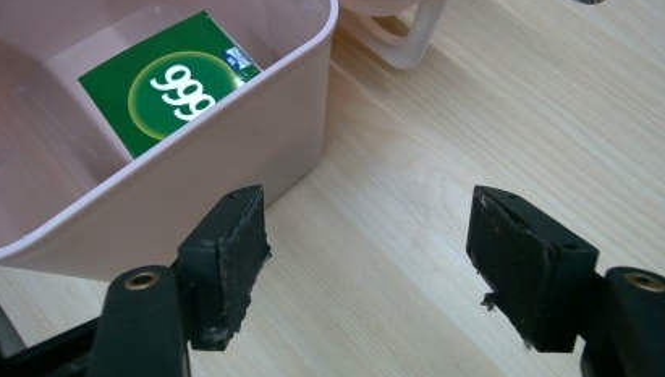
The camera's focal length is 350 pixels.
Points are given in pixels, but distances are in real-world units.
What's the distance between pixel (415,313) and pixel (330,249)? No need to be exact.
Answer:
0.06 meters
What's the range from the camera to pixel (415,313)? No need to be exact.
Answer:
0.21 meters
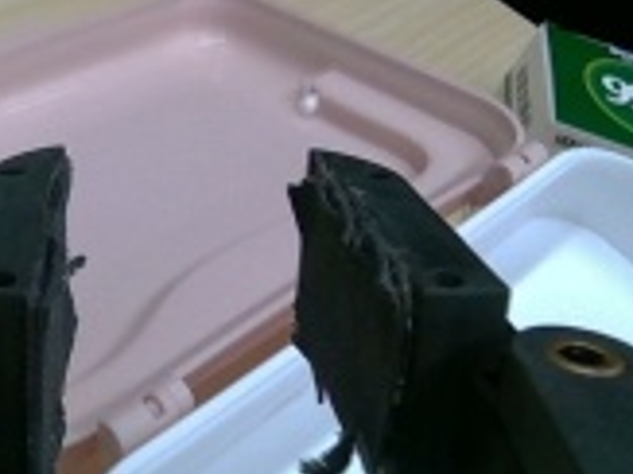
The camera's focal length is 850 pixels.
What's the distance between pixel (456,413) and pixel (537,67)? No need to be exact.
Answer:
0.36 meters
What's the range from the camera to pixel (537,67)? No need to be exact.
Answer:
0.42 meters
